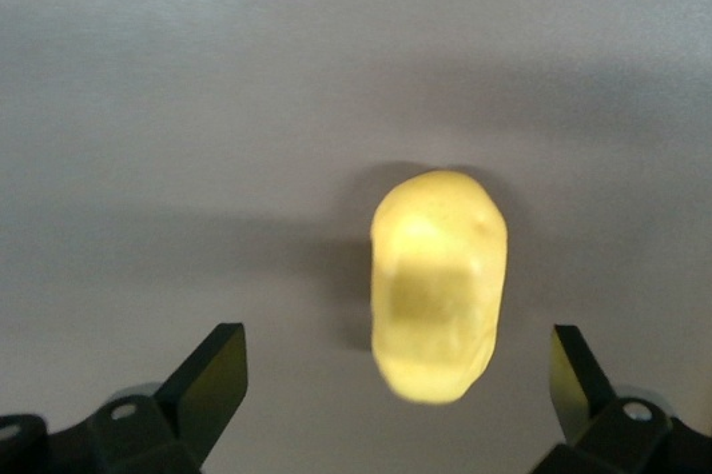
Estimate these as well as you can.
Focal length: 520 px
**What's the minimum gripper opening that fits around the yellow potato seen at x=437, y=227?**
roughly 0.048 m

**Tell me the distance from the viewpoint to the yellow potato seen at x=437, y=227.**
roughly 0.184 m

